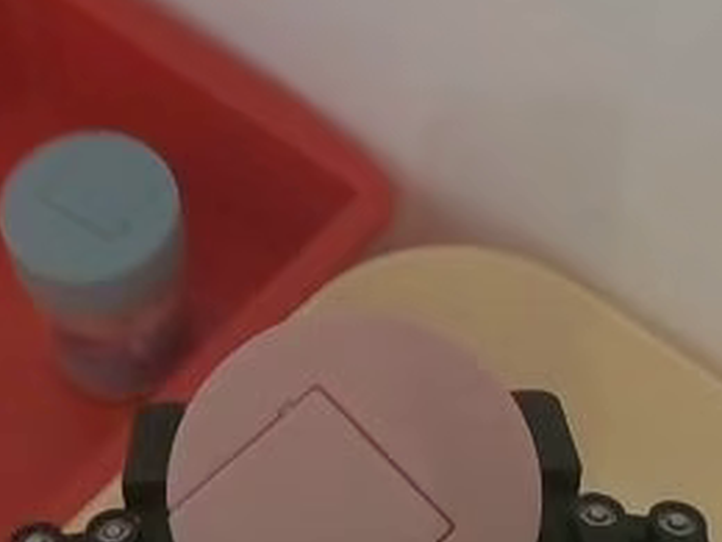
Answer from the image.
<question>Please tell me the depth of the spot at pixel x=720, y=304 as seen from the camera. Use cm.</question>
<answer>27.7 centimetres.</answer>
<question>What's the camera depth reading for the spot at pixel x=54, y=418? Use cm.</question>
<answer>34.3 centimetres.</answer>
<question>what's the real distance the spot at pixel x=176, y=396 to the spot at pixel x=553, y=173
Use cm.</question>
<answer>11.5 centimetres.</answer>
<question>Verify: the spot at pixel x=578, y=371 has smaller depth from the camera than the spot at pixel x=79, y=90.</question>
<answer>Yes.</answer>
